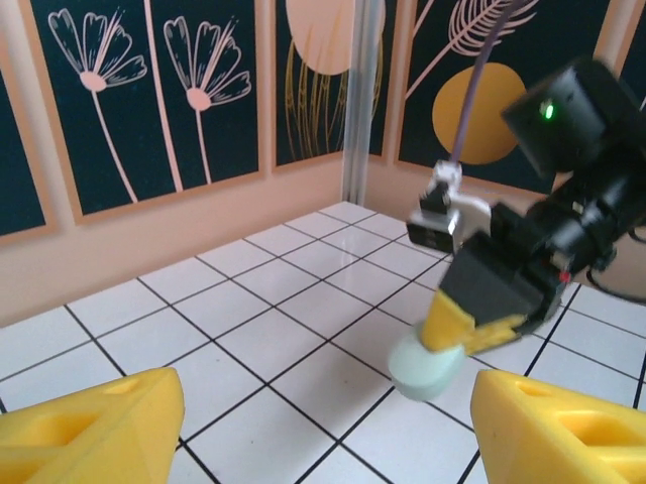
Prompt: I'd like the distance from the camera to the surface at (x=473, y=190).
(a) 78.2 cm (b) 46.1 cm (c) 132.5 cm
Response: a

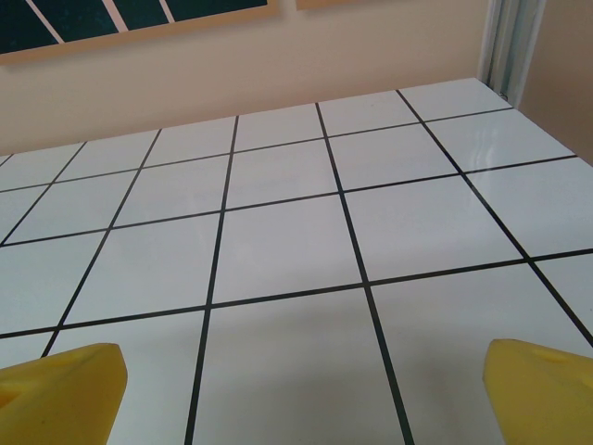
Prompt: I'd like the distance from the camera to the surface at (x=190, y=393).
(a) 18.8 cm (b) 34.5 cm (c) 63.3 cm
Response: a

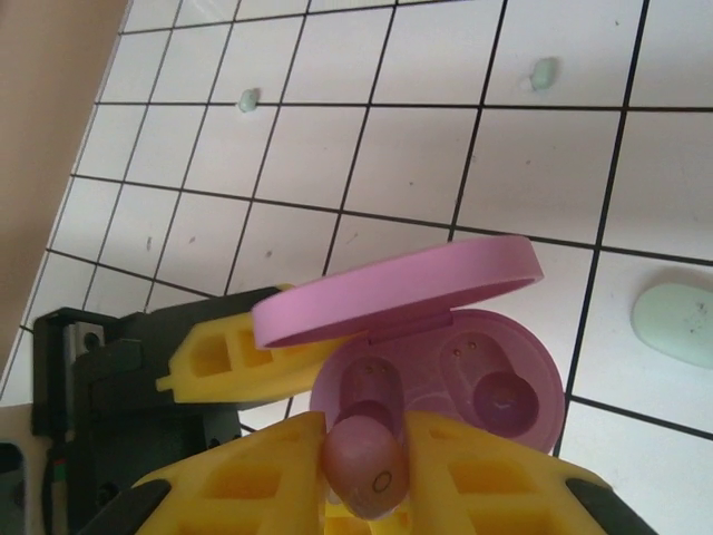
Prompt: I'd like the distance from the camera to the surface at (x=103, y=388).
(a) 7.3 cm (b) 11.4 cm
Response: b

